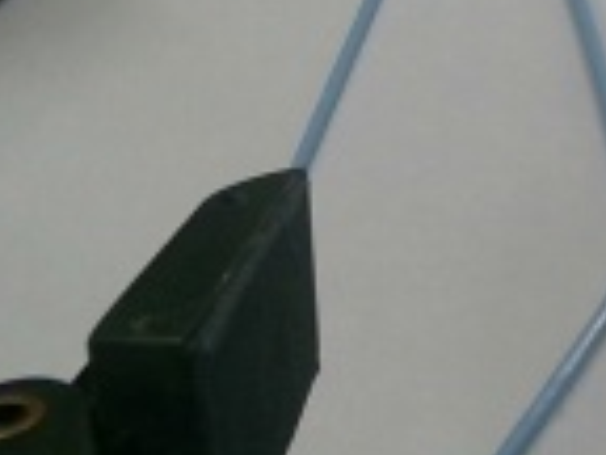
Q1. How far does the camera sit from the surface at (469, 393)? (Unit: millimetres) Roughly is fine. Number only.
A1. 204

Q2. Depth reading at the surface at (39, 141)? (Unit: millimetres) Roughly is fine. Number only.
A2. 317

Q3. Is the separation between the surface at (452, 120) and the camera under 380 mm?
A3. yes

